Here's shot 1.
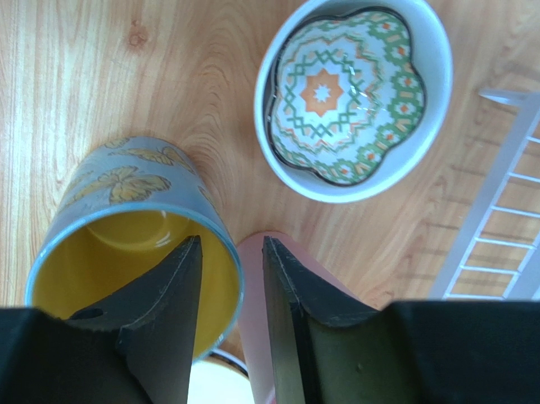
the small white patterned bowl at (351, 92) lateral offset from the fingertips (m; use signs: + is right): +0.08
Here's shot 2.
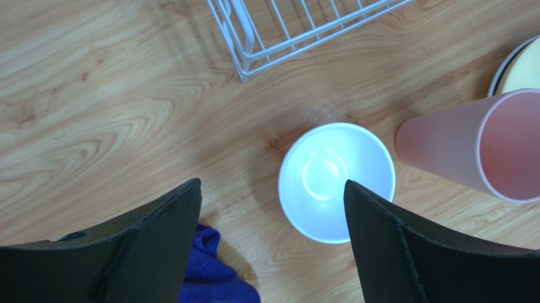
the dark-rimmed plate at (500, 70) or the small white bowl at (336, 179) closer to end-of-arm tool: small white bowl
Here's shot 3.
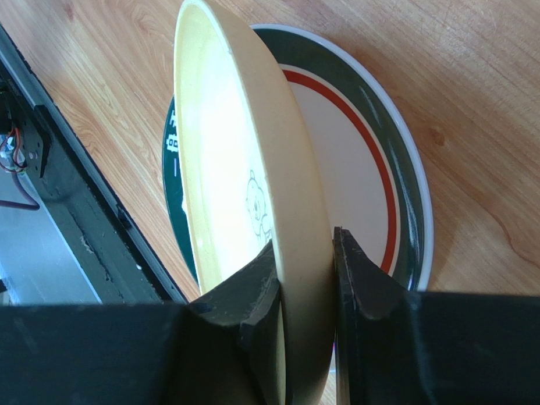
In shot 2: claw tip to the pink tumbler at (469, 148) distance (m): 0.16
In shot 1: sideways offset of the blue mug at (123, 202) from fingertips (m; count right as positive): -0.04
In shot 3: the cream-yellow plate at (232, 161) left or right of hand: left
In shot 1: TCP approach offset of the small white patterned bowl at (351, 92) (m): 0.12
